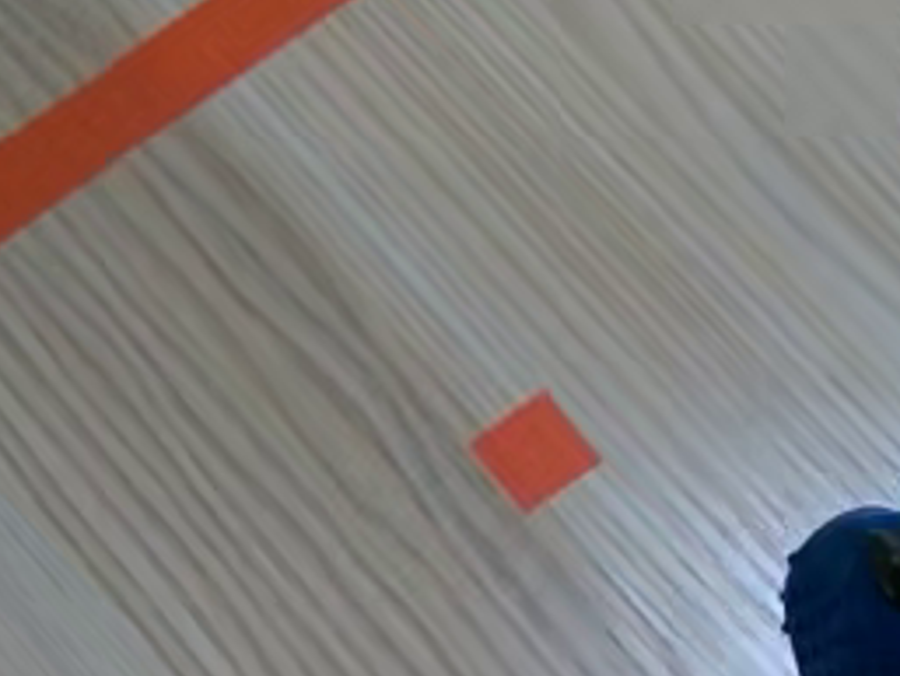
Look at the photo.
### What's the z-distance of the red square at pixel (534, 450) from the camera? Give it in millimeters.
282

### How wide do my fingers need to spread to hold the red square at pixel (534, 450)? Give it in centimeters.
2.0

